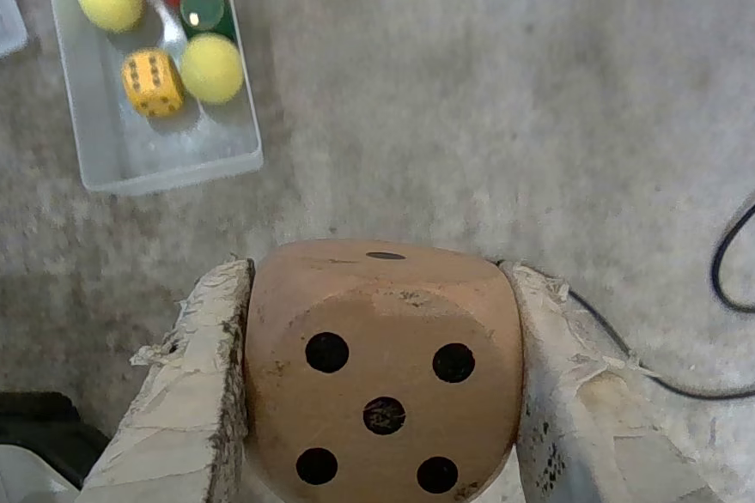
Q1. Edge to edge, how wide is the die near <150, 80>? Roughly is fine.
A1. about 0.06 m

